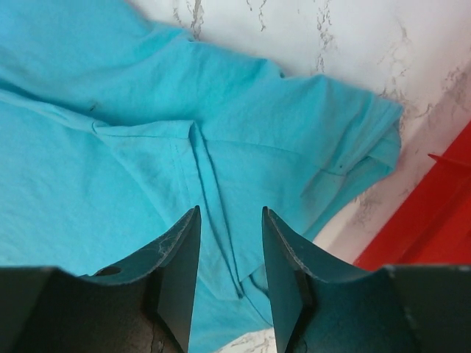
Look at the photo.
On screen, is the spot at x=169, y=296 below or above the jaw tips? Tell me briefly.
The spot at x=169, y=296 appears below the jaw tips in the picture.

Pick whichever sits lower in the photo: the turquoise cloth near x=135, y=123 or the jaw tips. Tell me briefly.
In the photo, the jaw tips appear lower than the turquoise cloth near x=135, y=123.

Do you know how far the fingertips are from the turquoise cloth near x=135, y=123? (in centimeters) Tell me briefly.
Around 12.6 cm to the turquoise cloth.

